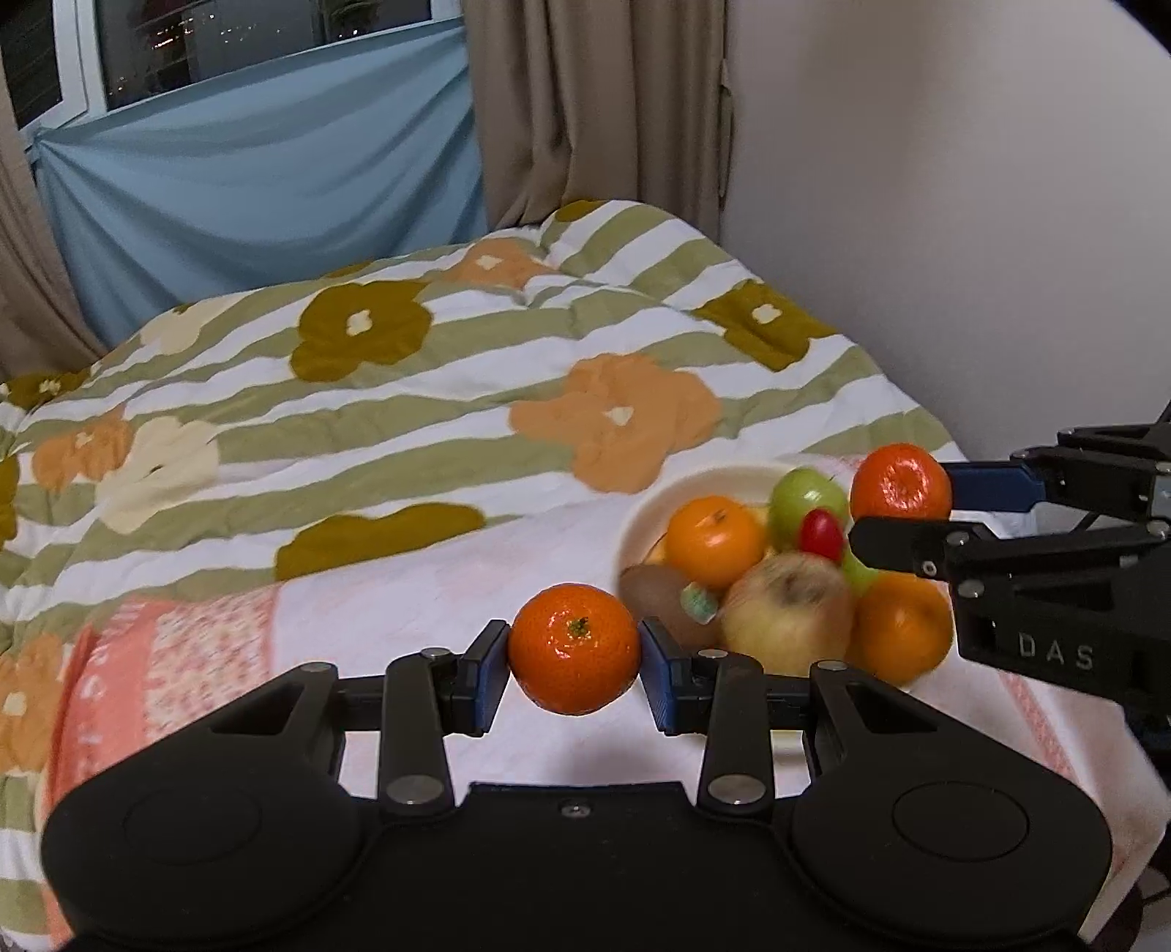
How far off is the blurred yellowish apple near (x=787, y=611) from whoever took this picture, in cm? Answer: 24.5 centimeters.
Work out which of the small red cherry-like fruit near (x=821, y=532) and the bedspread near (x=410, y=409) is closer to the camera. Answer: The small red cherry-like fruit.
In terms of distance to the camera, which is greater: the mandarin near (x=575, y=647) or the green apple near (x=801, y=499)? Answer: The green apple.
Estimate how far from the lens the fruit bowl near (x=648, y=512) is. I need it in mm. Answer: 336 millimeters.
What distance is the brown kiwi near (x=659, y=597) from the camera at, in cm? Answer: 27.3 centimeters.
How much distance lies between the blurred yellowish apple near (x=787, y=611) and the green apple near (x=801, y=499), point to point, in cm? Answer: 9.8 centimeters.
